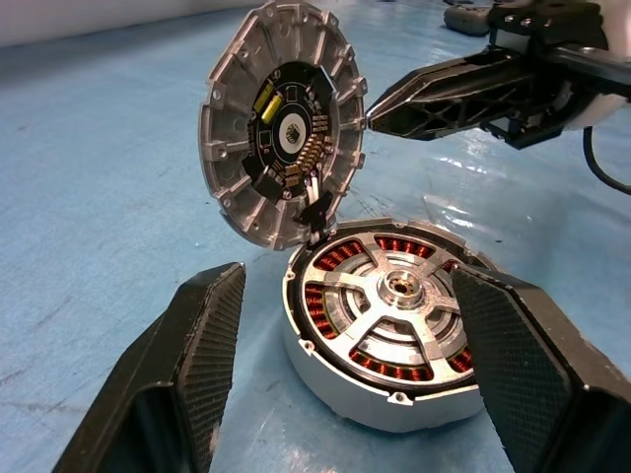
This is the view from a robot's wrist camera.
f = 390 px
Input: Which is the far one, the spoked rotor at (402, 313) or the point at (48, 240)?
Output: the point at (48, 240)
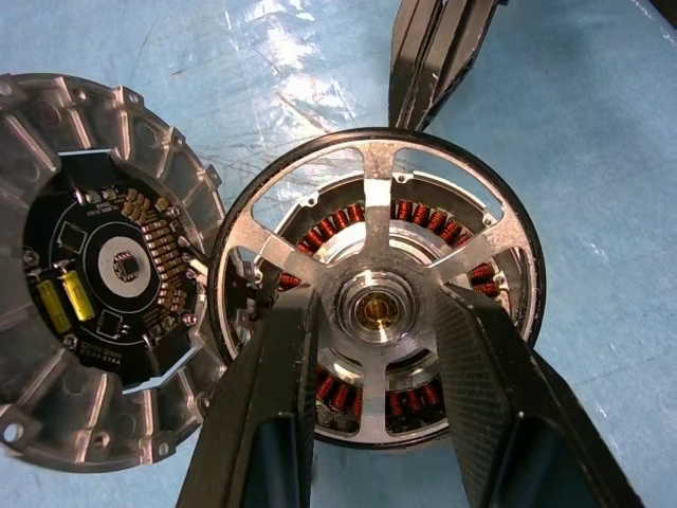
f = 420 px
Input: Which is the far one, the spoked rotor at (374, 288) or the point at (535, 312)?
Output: the point at (535, 312)
